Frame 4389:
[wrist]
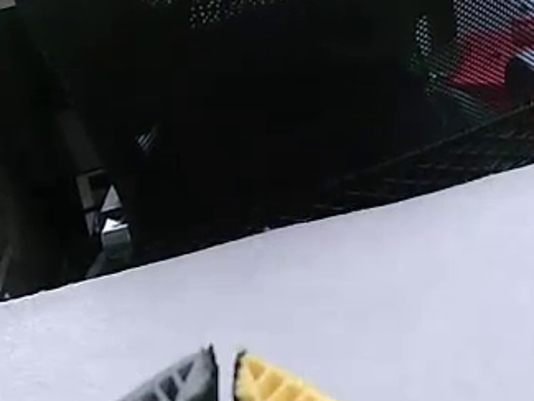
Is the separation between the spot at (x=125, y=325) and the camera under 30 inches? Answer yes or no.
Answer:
Yes.
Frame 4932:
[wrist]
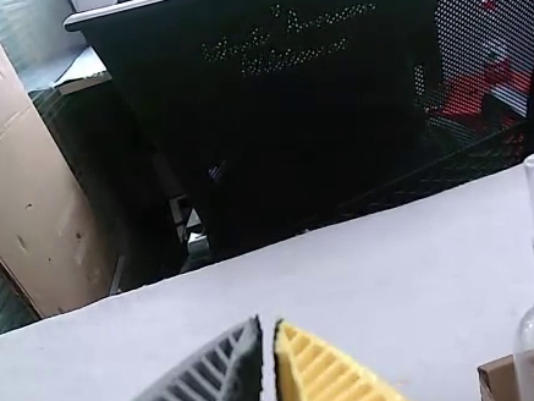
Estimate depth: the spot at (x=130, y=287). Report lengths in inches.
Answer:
Around 50.5 inches.
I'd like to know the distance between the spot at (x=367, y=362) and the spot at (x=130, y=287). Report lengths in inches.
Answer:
Around 41.2 inches.
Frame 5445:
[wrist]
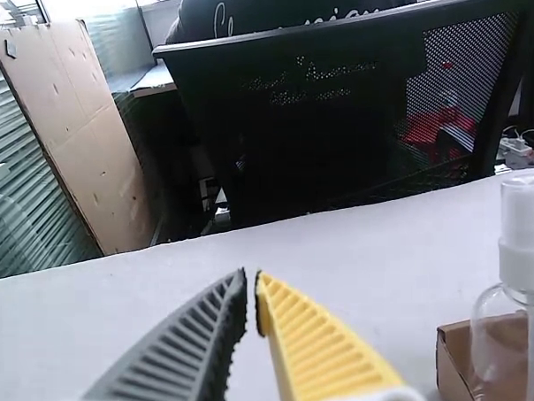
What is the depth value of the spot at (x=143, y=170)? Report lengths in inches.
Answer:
Around 48.4 inches.
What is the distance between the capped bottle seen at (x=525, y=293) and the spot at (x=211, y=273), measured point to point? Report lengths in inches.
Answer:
Around 10.9 inches.
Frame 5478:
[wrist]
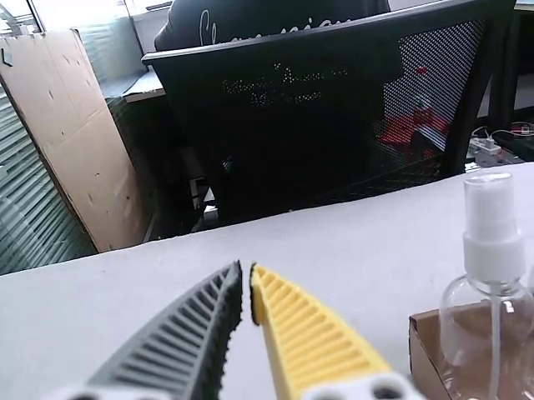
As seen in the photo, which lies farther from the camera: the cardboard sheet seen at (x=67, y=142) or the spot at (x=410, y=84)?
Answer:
The cardboard sheet seen at (x=67, y=142).
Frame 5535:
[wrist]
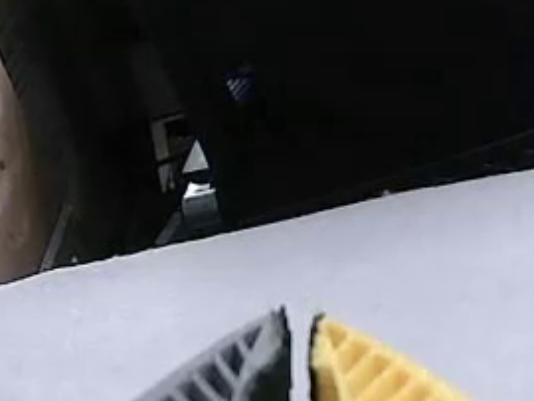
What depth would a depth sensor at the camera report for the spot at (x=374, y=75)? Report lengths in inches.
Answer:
Around 23.3 inches.
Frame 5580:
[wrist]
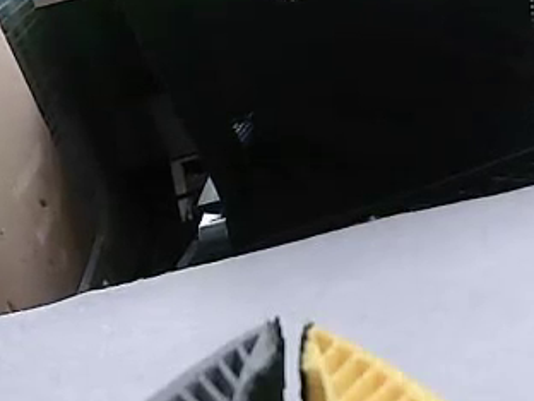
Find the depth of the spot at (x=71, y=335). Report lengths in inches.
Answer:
Around 16.4 inches.
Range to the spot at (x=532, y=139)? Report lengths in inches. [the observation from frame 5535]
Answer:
Around 24.5 inches.
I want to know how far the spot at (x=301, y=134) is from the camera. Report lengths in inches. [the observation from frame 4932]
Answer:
Around 22.7 inches.
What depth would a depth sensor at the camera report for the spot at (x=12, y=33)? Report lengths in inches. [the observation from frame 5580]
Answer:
Around 47.7 inches.
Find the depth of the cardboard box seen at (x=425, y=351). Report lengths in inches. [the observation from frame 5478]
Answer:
Around 8.1 inches.
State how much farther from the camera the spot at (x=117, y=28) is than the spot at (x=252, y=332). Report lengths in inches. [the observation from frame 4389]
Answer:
Around 5.9 inches.
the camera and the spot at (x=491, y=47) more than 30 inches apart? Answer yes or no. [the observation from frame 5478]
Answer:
No.
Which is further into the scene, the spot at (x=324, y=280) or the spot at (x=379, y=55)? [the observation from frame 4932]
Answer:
The spot at (x=379, y=55).
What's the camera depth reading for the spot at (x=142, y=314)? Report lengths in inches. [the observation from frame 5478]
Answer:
Around 13.3 inches.
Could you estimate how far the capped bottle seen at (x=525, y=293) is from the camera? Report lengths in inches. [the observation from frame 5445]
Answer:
Around 6.2 inches.
